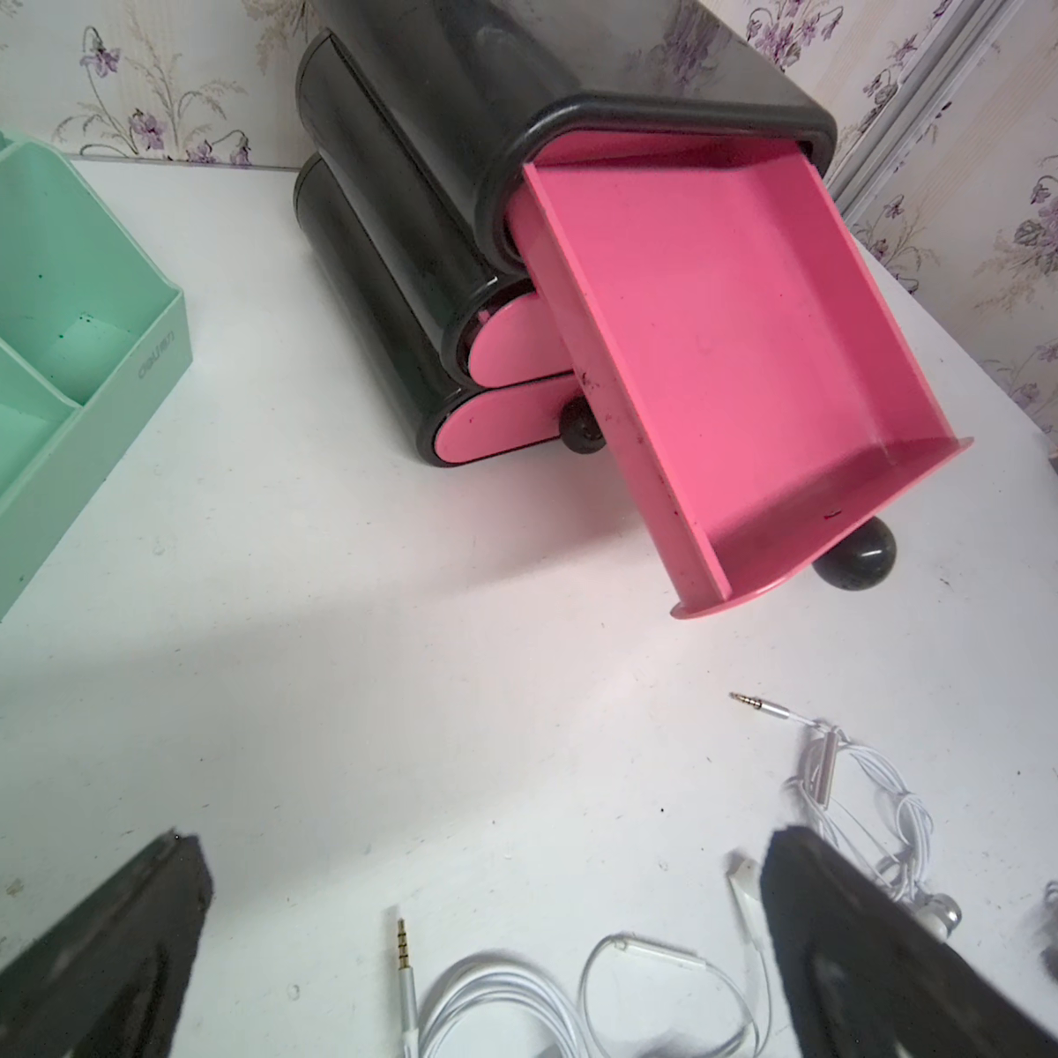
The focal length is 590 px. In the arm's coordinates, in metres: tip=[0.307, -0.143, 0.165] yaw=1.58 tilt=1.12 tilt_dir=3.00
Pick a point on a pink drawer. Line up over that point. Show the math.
Pink drawer: pixel (733, 365)
Spot straight below the gripper: (367, 927)
Gap right in the image: about 0.121 m
Gap up in the image: about 0.188 m
Image right, in the arm's axes = (cos(yaw), sin(yaw)) = (cos(1.58), sin(1.58)) = (-0.009, 1.000)
Image up, in the arm's axes = (-sin(yaw), cos(yaw)) = (-1.000, -0.009)
Move = gap right * image right + gap up * image up = 0.121 * (-0.009, 1.000) + 0.188 * (-1.000, -0.009) = (-0.189, 0.119) m
Target = tip + move = (0.307, -0.143) + (-0.189, 0.119) = (0.118, -0.024) m
Length of the move = sqrt((-0.189)^2 + 0.119^2) = 0.223 m
Lined up already (within 0.02 m)? 0.223 >= 0.02, so no
